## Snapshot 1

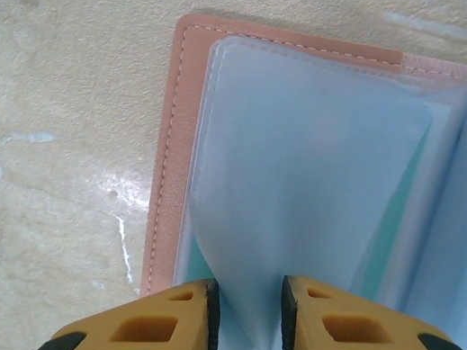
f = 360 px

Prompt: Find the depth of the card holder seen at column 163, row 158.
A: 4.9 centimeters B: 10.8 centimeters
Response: B

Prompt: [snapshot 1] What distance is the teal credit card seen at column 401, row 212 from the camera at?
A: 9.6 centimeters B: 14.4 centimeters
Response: A

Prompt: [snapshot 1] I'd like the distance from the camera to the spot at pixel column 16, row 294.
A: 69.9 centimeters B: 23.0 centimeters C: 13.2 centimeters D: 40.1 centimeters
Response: C

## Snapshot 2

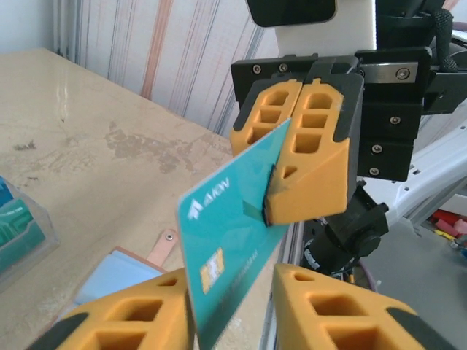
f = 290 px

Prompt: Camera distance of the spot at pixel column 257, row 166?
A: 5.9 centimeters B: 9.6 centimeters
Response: B

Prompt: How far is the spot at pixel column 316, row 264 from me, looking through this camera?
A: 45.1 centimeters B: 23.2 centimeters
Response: A

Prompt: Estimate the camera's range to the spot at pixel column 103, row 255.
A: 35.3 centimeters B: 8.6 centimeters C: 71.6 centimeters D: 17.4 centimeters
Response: A

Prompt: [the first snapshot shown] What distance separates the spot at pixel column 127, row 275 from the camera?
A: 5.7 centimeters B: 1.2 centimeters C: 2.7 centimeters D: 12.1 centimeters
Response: D

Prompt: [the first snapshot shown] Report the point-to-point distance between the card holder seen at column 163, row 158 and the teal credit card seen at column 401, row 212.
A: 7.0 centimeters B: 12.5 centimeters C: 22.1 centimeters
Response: A

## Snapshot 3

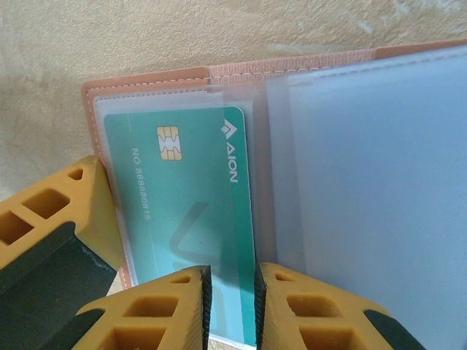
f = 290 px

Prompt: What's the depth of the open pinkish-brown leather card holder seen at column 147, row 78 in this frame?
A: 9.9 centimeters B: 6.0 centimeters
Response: A

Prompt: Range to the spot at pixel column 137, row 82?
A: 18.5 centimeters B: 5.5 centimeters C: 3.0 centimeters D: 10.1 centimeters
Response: D

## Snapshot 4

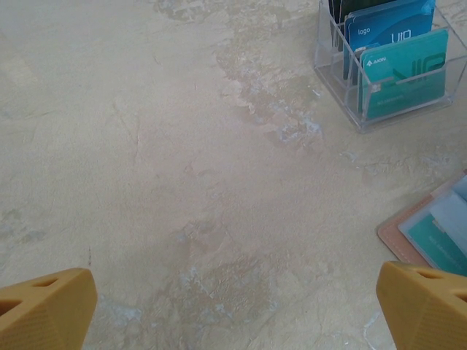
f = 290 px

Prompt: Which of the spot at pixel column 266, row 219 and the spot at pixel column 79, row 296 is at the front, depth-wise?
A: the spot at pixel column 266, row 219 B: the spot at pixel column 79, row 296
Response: B

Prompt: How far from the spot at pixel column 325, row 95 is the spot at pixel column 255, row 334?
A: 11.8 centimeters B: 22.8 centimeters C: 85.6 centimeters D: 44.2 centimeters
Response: B

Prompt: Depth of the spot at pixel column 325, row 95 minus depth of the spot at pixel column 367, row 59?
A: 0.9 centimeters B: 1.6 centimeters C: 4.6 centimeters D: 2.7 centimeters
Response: C

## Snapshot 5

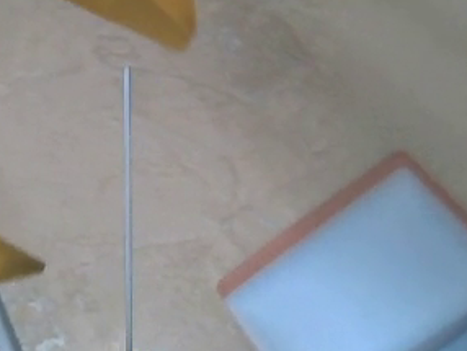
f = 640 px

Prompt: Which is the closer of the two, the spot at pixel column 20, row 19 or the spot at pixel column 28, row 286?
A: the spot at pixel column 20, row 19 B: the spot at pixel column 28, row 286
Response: B

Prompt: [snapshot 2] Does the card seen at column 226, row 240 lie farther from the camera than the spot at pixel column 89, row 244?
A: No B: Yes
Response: A

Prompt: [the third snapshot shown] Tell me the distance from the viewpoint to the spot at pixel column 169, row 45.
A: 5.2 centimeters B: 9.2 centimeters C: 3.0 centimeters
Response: B

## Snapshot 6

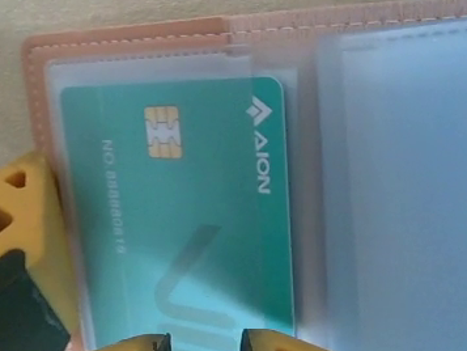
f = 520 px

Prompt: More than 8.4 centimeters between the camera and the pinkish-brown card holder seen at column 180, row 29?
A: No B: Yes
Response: B

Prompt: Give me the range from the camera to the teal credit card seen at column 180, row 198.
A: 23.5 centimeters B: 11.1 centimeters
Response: B

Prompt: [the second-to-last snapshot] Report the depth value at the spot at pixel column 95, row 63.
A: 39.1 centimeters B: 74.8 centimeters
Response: A

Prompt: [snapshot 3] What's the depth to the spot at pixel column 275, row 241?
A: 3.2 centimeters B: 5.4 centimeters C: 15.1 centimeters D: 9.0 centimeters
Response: D

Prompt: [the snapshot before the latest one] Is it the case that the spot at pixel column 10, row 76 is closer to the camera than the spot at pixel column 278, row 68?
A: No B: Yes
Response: A

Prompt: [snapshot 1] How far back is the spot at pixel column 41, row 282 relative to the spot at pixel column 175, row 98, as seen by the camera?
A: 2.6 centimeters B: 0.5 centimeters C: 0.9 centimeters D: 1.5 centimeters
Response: A

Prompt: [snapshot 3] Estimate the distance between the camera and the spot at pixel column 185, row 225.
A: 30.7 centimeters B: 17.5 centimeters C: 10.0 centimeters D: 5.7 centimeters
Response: C

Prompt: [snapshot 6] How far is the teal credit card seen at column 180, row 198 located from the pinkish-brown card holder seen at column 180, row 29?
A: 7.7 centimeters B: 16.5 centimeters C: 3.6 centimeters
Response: C

